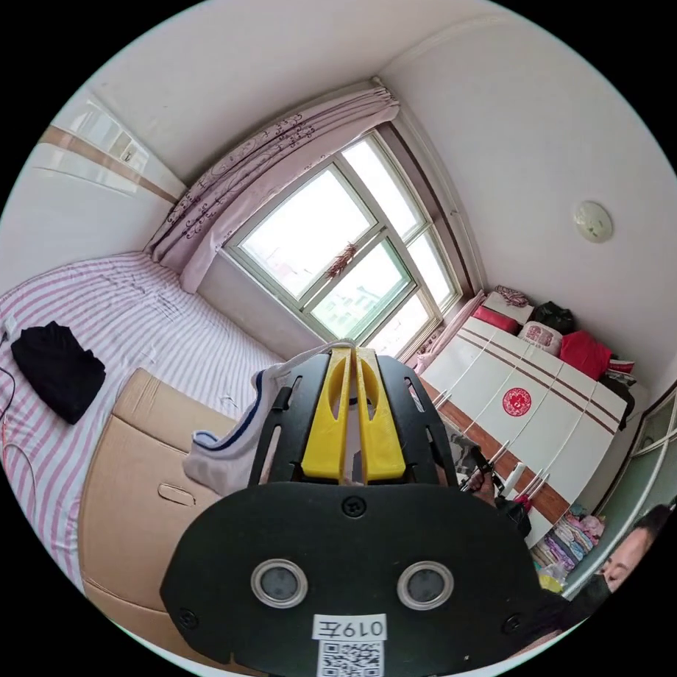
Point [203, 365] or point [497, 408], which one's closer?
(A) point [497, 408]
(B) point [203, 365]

B

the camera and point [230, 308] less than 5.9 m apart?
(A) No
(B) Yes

B

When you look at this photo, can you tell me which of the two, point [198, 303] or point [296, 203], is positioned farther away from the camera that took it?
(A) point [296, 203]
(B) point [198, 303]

A

